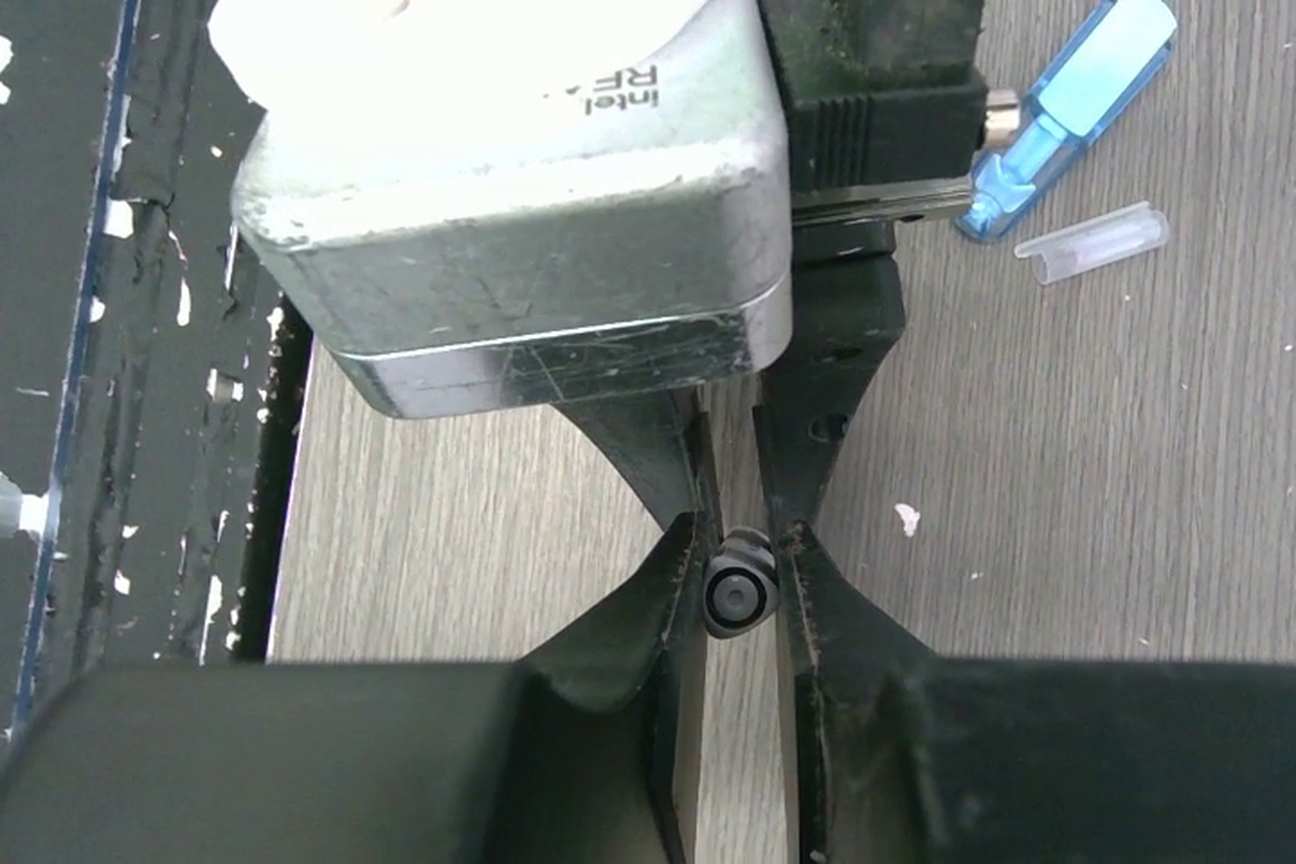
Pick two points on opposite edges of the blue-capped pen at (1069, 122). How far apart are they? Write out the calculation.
Physical size ≈ 2.4 cm
Endpoints: (1032, 89), (1091, 142)
Apparent size = √((1091 − 1032)² + (142 − 89)²) = 79 px
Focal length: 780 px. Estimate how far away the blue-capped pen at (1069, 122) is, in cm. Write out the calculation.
Depth = focal length × physical size / apparent size = 780 × 2.4 / 79 = 23.7 cm
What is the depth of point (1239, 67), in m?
0.24
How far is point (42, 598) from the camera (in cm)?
23.4
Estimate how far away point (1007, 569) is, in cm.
23.8
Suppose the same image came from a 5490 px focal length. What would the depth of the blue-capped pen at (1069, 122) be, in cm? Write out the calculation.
Depth = focal length × physical size / apparent size = 5490 × 2.4 / 79 = 166.8 cm
